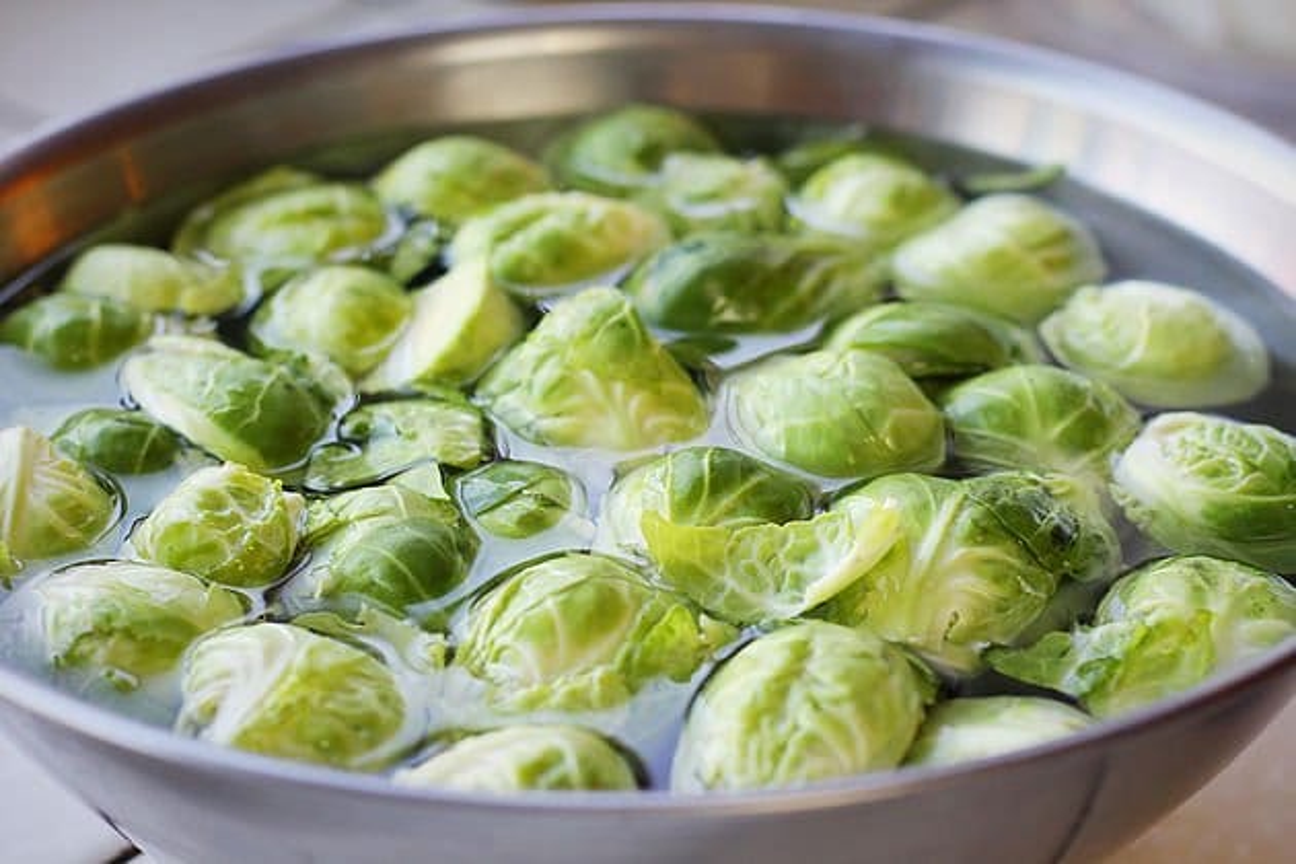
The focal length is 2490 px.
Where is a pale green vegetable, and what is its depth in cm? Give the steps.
Position in the image: (583, 636)
Opposite edges: (459, 644), (731, 628)
Size in pixels = √((731 - 459)² + (644 - 628)²) = 272 px
Physical size ≈ 3.8 cm
Depth = focal length × physical size / size in pixels = 2490 × 3.8 / 272 = 34.8 cm
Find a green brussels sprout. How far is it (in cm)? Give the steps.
Position in the image: (972, 560)
Opposite edges: (819, 609), (1109, 525)
Size in pixels = √((1109 - 819)² + (609 - 525)²) = 302 px
Physical size ≈ 4.4 cm
Depth = focal length × physical size / size in pixels = 2490 × 4.4 / 302 = 36.3 cm
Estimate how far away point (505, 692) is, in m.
0.34
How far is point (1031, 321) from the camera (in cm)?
43.4
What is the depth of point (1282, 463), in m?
0.39
